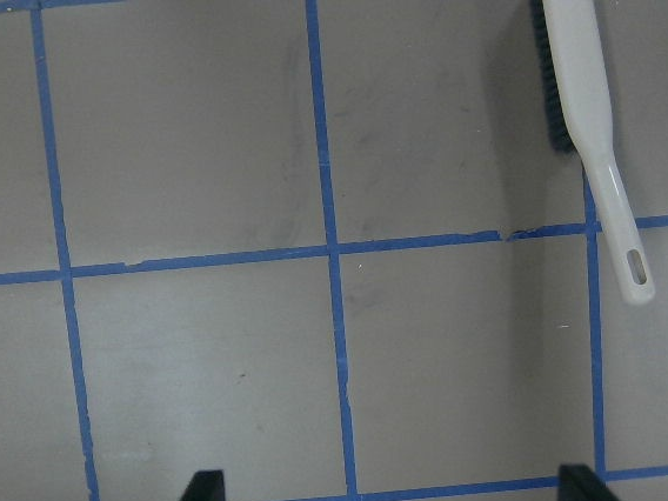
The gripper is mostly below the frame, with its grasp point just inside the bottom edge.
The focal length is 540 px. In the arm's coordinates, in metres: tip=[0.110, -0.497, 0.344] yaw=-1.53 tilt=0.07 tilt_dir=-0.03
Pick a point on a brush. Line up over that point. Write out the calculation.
Brush: at (566, 32)
Going straight down, the gripper lands at: (361, 334)
Gap right in the picture ≈ 0.170 m
Gap up in the picture ≈ 0.251 m
Picture right, in the arm's axes = (cos(yaw), sin(yaw)) = (cos(-1.53), sin(-1.53)) = (0.041, -0.999)
Picture up, in the arm's axes = (-sin(yaw), cos(yaw)) = (0.999, 0.041)
Move = gap right * picture right + gap up * picture up = 0.170 * (0.041, -0.999) + 0.251 * (0.999, 0.041) = (0.258, -0.160) m
Target = tip + move = (0.110, -0.497) + (0.258, -0.160) = (0.368, -0.657) m
Length of the move = sqrt(0.258^2 + (-0.160)^2) = 0.304 m
Lined up before moving (within 0.02 m)? 0.304 >= 0.02, so no
